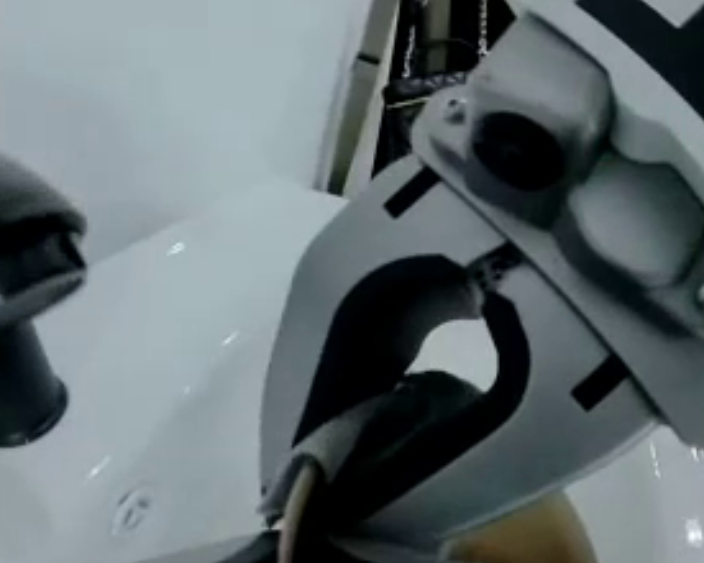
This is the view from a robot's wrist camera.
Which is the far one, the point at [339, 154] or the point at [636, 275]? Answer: the point at [339, 154]
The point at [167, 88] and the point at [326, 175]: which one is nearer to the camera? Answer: the point at [167, 88]
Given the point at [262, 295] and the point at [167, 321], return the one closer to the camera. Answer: the point at [167, 321]
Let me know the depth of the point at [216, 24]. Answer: 29 cm
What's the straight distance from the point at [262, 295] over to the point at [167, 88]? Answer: 18 cm
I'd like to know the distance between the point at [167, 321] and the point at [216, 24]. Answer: 25 cm
